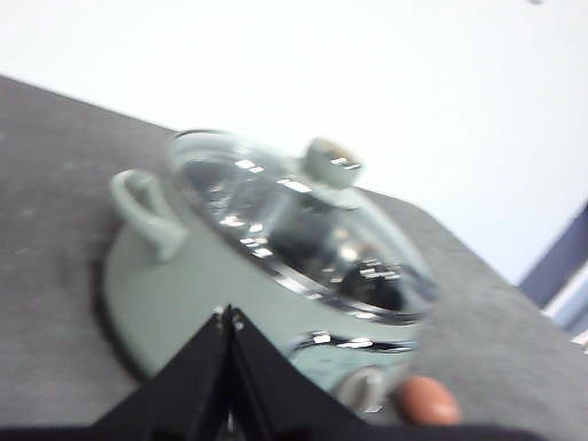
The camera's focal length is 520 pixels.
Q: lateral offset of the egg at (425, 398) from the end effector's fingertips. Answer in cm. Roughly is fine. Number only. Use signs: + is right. 18
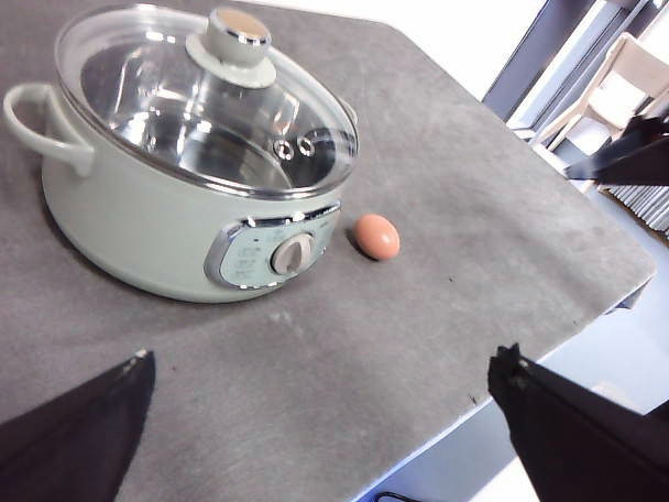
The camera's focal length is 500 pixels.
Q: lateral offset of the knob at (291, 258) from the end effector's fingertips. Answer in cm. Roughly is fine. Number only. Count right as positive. -3
